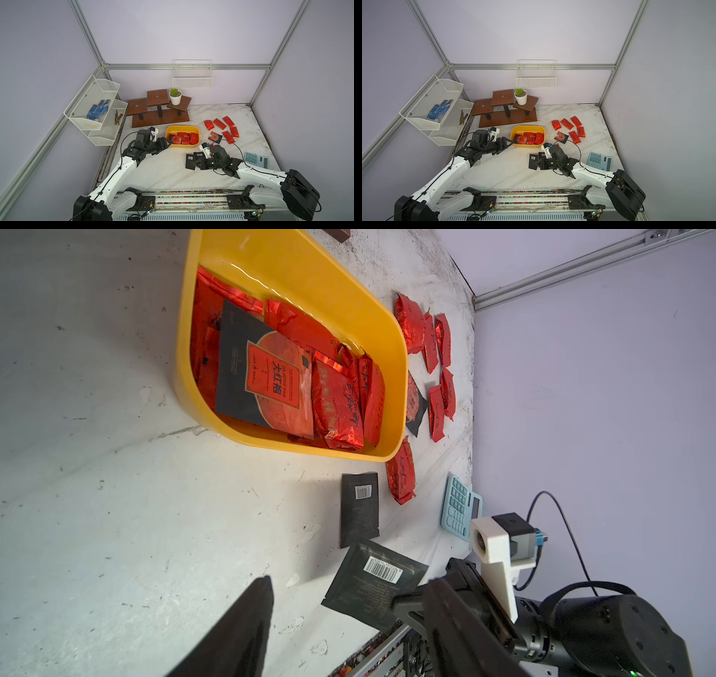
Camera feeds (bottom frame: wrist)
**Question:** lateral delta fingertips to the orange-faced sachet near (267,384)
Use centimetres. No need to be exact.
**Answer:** For the orange-faced sachet near (267,384): 6 centimetres to the left.

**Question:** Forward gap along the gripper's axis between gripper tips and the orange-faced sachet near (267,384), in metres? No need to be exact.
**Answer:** The orange-faced sachet near (267,384) is 0.13 metres ahead.

